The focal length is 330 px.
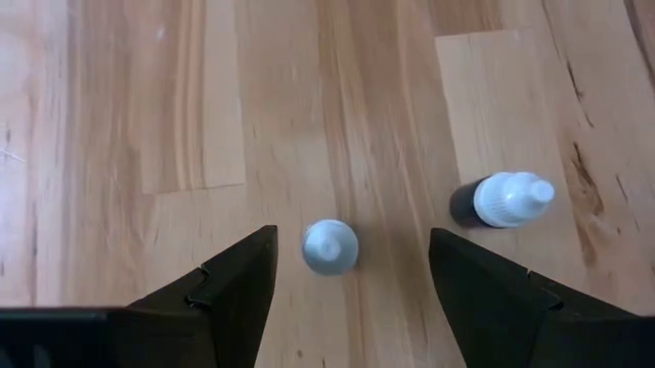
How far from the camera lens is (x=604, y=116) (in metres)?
0.141

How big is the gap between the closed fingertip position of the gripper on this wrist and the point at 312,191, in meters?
0.037

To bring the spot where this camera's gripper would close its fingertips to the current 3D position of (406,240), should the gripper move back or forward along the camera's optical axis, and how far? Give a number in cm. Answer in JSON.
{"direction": "forward", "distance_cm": 2.4}

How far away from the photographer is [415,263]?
0.132m

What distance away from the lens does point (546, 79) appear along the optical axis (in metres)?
0.143

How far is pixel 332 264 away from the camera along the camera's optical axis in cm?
9.2

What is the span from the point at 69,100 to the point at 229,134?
0.074 m

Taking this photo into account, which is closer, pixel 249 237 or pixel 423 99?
pixel 249 237

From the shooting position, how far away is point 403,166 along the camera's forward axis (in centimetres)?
13.8

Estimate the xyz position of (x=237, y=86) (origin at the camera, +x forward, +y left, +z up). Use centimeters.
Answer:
(14.5, 4.0, 4.4)

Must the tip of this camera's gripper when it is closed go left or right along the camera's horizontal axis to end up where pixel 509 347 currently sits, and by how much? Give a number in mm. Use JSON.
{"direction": "right", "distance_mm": 26}

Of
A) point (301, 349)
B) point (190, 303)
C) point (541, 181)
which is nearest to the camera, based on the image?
point (190, 303)

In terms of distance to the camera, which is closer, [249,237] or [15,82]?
[249,237]

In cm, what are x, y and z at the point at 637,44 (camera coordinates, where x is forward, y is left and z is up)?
(14.5, -13.6, 6.3)

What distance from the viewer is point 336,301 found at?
0.130 m

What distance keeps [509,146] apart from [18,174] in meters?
0.209

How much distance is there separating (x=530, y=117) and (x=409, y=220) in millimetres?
69

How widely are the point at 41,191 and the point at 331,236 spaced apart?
0.131 meters

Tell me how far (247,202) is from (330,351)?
67 mm

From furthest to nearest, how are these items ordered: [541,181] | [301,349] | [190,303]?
1. [301,349]
2. [541,181]
3. [190,303]

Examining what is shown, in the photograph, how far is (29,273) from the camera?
0.439 ft

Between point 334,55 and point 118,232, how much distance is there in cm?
11.8

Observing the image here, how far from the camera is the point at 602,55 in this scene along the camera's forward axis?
14.5 cm

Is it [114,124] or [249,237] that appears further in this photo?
[114,124]

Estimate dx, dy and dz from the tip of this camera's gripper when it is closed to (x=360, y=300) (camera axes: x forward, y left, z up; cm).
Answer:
(2.1, -0.2, -2.6)

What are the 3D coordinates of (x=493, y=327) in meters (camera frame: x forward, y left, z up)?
(0.071, -0.035, -0.030)

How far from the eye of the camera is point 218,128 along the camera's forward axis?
0.142m
